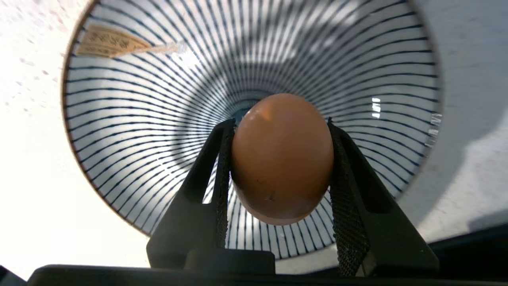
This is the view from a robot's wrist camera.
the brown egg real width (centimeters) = 4
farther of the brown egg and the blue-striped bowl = blue-striped bowl
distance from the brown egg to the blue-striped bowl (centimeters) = 8
